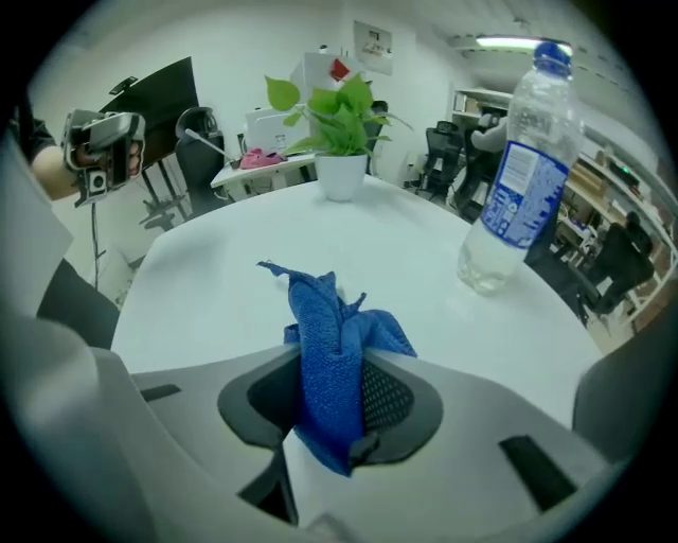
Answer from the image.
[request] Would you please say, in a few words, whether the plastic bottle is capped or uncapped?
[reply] Capped, with a blue lid
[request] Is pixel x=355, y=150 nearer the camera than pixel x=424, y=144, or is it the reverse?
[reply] pixel x=355, y=150
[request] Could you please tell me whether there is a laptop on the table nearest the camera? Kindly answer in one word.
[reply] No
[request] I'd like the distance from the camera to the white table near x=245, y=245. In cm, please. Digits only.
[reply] 21.6
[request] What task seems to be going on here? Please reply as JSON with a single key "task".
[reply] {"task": "handling a blue cloth with a gripper at a white table"}
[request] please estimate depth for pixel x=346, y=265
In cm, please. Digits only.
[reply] 17.6
